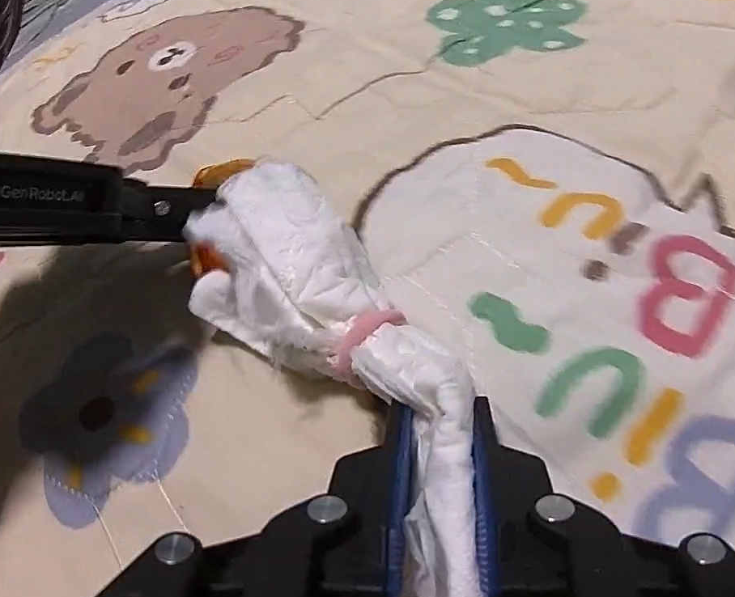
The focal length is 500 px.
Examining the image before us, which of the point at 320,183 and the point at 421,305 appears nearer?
the point at 421,305

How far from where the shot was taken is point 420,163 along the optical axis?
187mm

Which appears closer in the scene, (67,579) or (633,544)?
(633,544)

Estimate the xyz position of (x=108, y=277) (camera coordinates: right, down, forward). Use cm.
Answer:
(-11.6, -0.9, 20.1)

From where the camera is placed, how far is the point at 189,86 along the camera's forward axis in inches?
11.08

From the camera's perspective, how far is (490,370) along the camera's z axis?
5.18 inches

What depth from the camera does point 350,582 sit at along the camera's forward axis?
0.067 m

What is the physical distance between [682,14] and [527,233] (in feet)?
0.671

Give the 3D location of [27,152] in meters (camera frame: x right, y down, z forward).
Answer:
(-0.261, -0.105, 0.299)

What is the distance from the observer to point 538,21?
233 mm

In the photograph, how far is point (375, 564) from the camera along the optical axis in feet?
0.232

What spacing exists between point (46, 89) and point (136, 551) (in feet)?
1.364

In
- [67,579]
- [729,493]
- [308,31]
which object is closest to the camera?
[729,493]

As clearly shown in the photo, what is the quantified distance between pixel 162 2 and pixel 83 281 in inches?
14.84

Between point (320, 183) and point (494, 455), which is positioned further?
point (320, 183)

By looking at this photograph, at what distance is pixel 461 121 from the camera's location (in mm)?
197

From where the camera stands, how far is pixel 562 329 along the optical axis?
0.433 ft

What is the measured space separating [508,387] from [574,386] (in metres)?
0.018

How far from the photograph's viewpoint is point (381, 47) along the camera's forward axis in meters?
0.251

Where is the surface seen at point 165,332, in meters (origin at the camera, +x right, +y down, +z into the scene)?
(-0.076, 0.013, 0.175)

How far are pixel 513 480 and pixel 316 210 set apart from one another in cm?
9.7

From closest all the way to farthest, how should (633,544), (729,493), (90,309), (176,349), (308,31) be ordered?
(633,544) < (729,493) < (176,349) < (90,309) < (308,31)

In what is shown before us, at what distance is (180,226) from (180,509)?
9.5 cm
